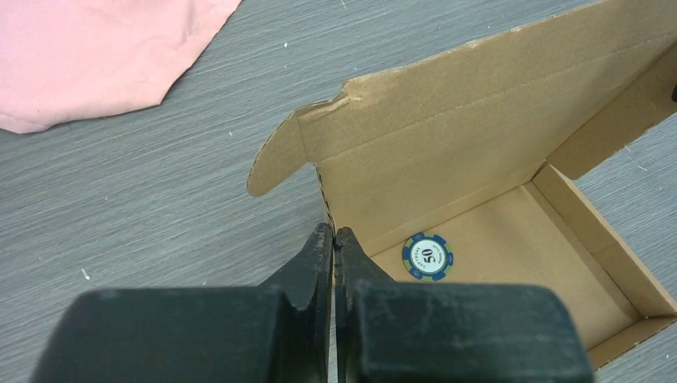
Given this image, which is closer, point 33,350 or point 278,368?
point 278,368

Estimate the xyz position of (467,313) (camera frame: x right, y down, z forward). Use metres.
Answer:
(0.012, 0.011, 0.032)

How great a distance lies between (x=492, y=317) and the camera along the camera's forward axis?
0.032 meters

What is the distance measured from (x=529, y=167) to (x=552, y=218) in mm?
59

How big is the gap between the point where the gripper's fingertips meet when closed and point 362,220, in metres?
0.058

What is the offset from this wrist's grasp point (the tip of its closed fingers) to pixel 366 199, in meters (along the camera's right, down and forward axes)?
(0.018, -0.015, 0.034)

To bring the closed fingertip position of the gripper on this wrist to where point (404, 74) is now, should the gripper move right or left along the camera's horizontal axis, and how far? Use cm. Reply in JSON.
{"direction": "right", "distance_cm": 2.5}

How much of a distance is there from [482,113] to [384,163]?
0.163 ft

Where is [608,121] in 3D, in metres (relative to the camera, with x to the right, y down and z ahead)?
(0.162, -0.043, 0.204)

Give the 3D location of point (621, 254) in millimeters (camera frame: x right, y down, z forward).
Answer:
(211, 45, 254)

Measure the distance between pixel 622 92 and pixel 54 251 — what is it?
0.407 metres

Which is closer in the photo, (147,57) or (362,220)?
(362,220)

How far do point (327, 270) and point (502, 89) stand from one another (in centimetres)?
10.9

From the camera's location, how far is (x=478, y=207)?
29.2cm

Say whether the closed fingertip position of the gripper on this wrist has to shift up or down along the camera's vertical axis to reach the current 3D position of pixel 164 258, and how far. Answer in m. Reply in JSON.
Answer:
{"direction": "down", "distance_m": 0.034}

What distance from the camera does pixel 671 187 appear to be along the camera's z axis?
1.003ft

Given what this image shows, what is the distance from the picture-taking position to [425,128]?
14.7 centimetres

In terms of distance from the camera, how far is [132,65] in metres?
0.314

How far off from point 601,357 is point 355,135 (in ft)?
0.830

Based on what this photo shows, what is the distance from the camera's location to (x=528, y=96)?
15.9 cm

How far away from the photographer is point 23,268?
0.269 meters

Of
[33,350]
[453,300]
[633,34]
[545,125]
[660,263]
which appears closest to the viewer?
[453,300]

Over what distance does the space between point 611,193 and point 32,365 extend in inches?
18.95

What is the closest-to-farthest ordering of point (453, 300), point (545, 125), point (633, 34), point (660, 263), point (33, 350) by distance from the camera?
point (453, 300) < point (633, 34) < point (545, 125) < point (33, 350) < point (660, 263)

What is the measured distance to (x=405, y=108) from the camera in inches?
5.11

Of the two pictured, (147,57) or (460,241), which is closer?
(460,241)

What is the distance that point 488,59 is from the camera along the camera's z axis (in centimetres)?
12.4
